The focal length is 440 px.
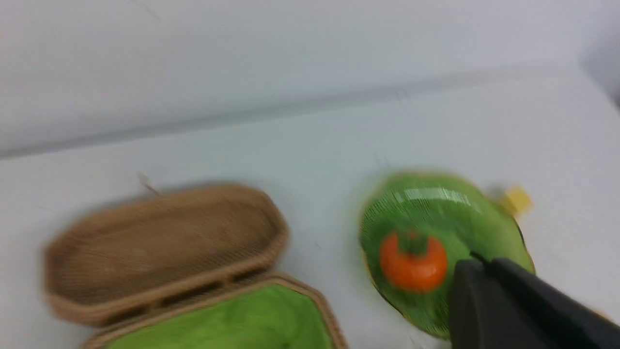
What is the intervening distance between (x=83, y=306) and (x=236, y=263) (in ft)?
0.501

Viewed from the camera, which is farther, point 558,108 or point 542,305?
point 558,108

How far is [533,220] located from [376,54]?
37.3cm

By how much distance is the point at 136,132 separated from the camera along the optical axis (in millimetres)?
690

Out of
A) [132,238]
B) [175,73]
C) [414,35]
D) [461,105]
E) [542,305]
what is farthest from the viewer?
[461,105]

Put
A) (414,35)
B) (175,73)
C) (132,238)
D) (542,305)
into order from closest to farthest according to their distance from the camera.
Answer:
1. (542,305)
2. (132,238)
3. (175,73)
4. (414,35)

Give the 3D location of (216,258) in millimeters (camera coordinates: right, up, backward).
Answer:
(-119, -98, -543)

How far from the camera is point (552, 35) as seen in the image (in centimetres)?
85.5

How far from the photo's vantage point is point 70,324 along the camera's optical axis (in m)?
0.523

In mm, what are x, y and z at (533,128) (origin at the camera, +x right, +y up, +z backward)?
(418, 98, -830)

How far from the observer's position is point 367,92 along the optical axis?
31.69 inches

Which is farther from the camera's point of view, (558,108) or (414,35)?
(558,108)

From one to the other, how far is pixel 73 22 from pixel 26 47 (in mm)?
67

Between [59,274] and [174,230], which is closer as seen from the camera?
[59,274]

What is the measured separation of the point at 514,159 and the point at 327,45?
1.277 feet

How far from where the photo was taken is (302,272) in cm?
60.8

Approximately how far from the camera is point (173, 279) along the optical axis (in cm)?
51.5

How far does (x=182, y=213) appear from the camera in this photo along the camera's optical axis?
1.868 feet

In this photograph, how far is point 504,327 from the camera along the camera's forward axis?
0.081 m

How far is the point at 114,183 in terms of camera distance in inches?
24.98

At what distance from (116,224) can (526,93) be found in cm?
78.5

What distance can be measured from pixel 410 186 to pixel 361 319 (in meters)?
0.217

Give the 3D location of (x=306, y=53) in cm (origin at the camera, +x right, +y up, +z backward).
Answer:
(-0.8, 19.7, -68.0)
